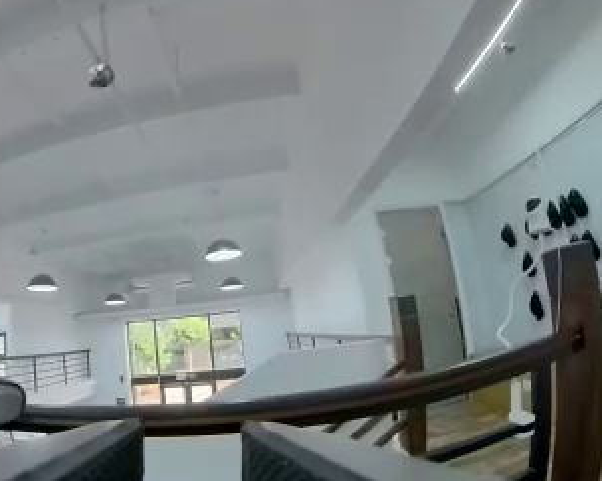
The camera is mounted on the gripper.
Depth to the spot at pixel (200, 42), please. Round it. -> Around 2.42 metres
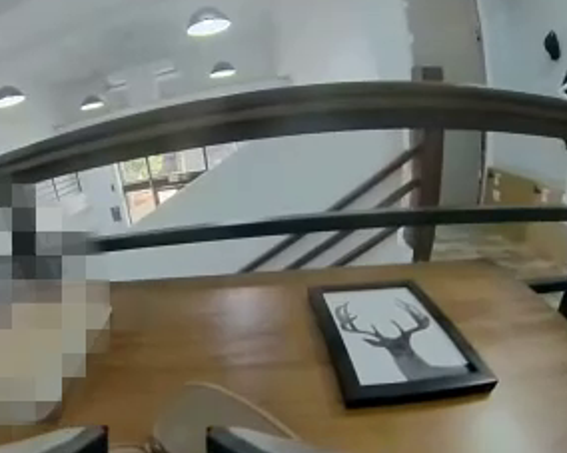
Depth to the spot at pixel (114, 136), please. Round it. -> Around 0.47 metres
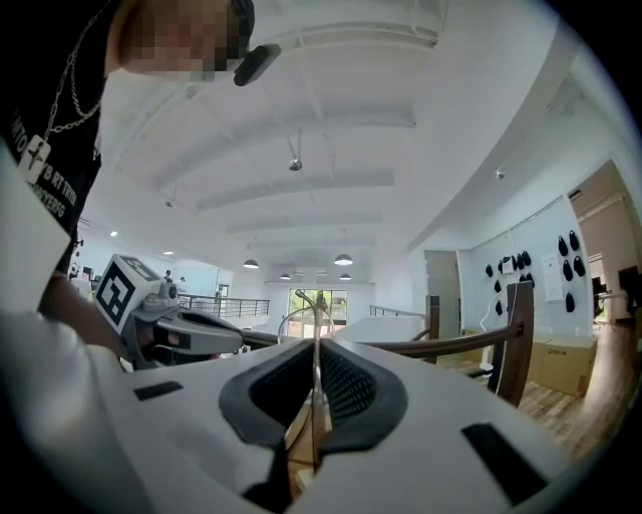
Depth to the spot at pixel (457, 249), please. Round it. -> Around 2.83 metres
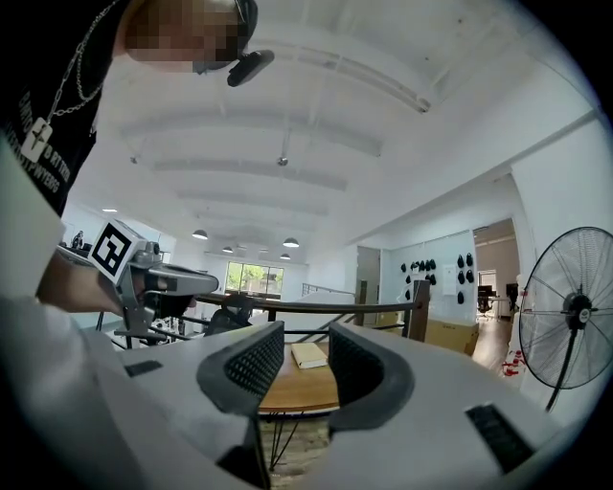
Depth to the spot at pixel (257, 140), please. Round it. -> Around 2.34 metres
